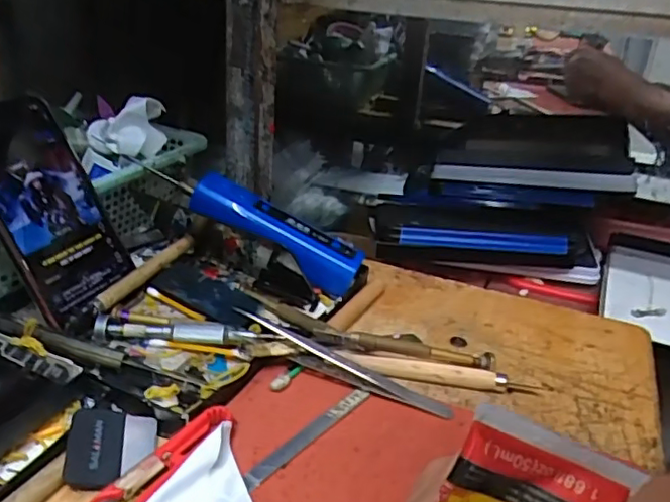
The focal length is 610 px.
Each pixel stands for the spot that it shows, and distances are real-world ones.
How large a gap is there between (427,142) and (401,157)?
0.139 ft

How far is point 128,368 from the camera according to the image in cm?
32.8

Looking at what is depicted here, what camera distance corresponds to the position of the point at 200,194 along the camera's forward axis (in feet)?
1.38

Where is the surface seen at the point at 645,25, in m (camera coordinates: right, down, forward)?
(0.178, -0.130, 0.361)

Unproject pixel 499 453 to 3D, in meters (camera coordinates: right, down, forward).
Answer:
(0.041, 0.051, 0.155)

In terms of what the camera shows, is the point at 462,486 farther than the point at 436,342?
No

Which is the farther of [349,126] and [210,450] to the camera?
[349,126]

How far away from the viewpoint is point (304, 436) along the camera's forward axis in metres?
0.30

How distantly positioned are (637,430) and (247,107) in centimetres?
31.7

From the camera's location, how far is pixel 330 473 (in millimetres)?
286

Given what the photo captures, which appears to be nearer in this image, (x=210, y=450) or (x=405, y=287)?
(x=210, y=450)

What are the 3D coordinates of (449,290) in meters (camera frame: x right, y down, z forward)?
(0.085, 0.030, 0.459)

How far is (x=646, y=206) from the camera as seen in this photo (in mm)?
648

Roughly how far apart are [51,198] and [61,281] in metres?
0.05

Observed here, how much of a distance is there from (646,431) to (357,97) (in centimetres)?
64.1

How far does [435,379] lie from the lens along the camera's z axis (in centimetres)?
35.6

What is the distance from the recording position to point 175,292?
1.288ft

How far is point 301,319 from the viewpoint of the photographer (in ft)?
1.21

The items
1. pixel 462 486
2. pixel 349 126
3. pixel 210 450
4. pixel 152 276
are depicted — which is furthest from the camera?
pixel 349 126

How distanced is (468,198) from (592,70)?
447mm

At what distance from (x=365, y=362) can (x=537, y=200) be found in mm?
283

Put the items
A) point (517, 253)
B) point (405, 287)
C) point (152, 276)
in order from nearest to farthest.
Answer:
point (152, 276)
point (405, 287)
point (517, 253)

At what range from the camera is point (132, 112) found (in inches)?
16.52
